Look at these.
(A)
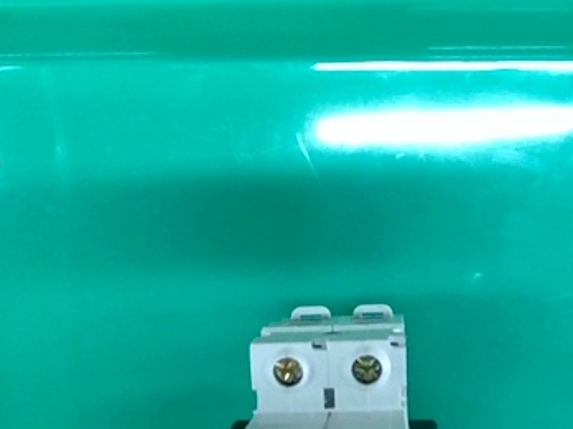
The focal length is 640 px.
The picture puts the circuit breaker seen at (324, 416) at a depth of 14 centimetres.
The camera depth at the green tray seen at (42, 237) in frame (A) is 22 centimetres.
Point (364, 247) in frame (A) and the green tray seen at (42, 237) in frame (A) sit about 10 centimetres from each other.
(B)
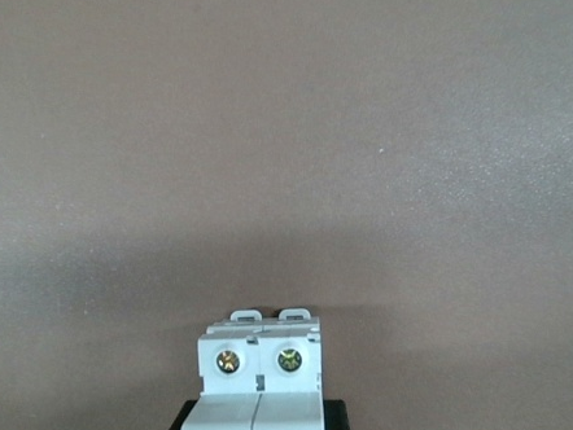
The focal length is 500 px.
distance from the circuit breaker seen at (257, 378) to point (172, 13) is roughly 13 centimetres
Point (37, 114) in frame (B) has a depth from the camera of 19 centimetres.
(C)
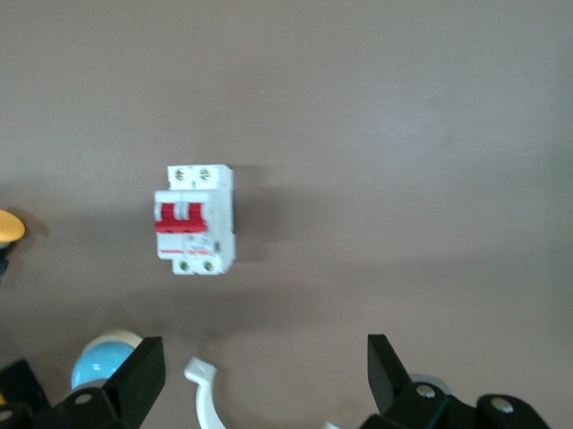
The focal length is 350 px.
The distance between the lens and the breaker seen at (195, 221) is 22 centimetres.
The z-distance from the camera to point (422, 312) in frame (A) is 20 centimetres.
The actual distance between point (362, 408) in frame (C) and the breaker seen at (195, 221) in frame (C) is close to 22 centimetres.
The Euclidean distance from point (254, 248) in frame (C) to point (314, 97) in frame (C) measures 13 centimetres.
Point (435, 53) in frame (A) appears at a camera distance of 19 centimetres.
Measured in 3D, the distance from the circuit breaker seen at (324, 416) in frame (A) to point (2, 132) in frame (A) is 14 centimetres.
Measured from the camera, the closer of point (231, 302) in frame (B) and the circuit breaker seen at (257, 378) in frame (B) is the circuit breaker seen at (257, 378) in frame (B).
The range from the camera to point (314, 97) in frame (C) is 27 centimetres.
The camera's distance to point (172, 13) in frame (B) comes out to 19 centimetres.
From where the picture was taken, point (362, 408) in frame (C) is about 30 centimetres away.
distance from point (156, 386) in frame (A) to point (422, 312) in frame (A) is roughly 9 centimetres
